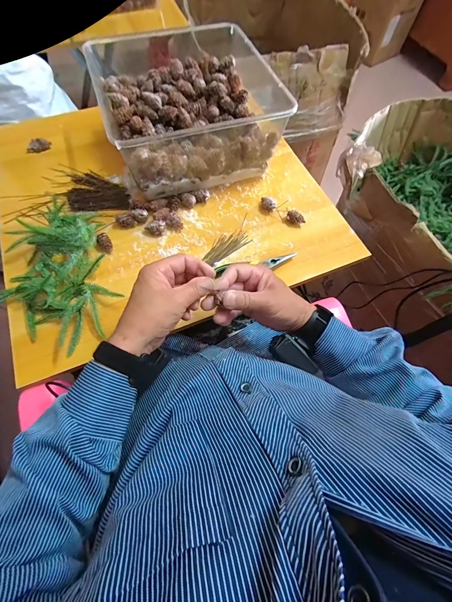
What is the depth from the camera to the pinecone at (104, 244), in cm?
47.3
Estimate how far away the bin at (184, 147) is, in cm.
53.3
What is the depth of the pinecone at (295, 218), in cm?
51.9
